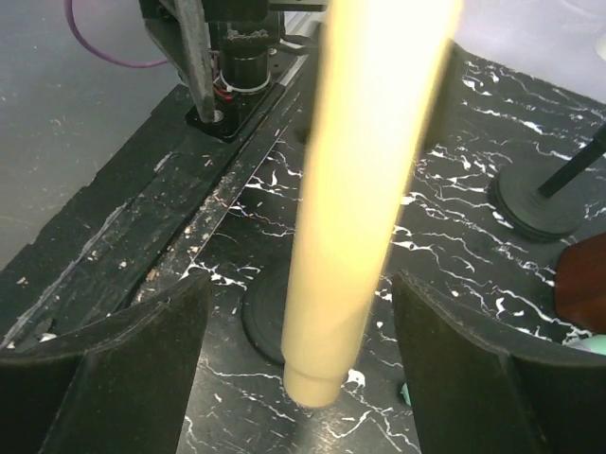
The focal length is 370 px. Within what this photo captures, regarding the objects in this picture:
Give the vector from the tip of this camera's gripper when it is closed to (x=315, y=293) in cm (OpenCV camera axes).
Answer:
(0.6, 0.1, -2.5)

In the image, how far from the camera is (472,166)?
1.548 ft

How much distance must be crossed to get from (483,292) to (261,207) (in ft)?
0.836

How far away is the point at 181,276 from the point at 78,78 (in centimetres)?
32.3

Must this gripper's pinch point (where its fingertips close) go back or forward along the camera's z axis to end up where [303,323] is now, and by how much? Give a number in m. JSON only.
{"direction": "back", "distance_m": 0.018}

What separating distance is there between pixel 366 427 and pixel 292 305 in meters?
0.241

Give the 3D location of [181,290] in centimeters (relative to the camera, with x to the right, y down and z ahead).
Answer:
(-3.9, 1.9, 11.8)

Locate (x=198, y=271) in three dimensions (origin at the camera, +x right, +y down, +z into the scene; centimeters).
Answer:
(-10.6, 4.1, 37.3)

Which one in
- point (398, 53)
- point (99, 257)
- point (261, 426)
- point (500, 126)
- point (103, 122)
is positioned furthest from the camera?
point (500, 126)

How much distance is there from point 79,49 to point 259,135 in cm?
29.4

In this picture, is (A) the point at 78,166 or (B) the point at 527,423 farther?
(A) the point at 78,166

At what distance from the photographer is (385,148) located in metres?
0.103

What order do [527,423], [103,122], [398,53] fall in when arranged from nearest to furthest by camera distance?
[527,423]
[398,53]
[103,122]

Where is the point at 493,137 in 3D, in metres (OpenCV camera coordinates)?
(0.258, -0.127, 0.500)

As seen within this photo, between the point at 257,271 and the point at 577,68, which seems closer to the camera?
the point at 257,271

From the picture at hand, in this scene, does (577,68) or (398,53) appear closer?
(398,53)

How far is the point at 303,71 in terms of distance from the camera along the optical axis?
0.537 metres

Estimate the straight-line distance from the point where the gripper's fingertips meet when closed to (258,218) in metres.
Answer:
0.266

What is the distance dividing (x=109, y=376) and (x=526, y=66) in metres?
0.710

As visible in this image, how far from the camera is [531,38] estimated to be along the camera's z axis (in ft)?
1.871

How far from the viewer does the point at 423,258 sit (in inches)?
15.85

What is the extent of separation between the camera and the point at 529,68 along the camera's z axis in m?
0.590

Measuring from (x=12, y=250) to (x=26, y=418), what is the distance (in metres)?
0.398

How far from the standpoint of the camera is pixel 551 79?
586 millimetres

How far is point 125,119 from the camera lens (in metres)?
0.459

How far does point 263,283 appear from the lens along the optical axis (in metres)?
0.360

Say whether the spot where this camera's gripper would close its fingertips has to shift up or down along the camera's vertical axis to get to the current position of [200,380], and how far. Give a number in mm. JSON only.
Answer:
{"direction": "down", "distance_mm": 112}
